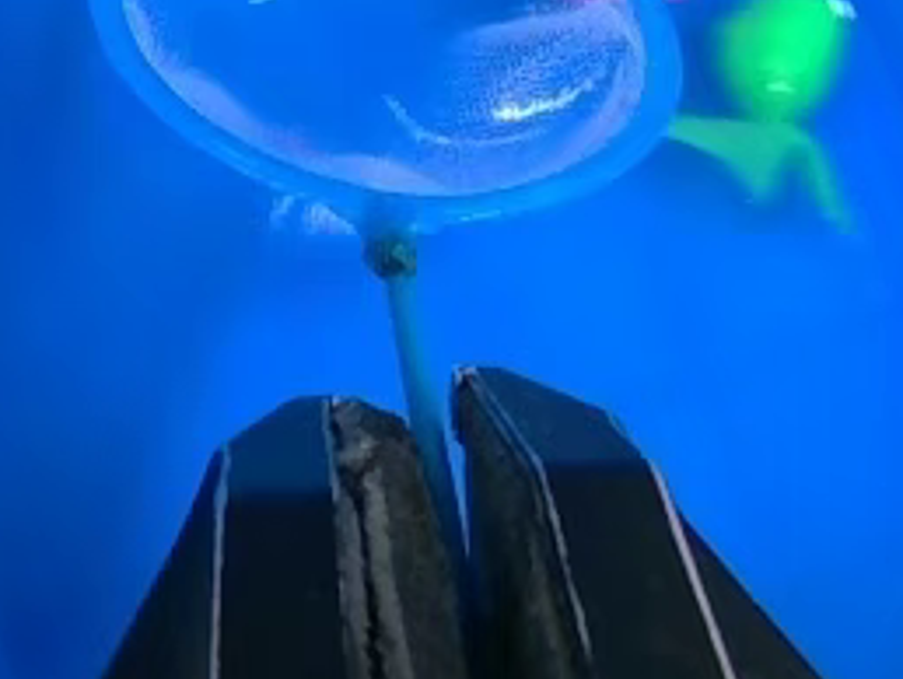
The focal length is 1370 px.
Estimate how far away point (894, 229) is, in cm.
21.5
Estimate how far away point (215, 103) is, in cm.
15.9
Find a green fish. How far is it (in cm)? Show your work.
Location: (782, 43)
Endpoints: (749, 195), (846, 1)
Apparent size = sqrt((846 - 749)**2 + (195 - 1)**2) = 217 px
Physical size ~ 3.3 cm
Distance from the camera = focal length * physical size / apparent size = 1370 * 3.3 / 217 = 20.8 cm
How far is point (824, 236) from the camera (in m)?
0.21
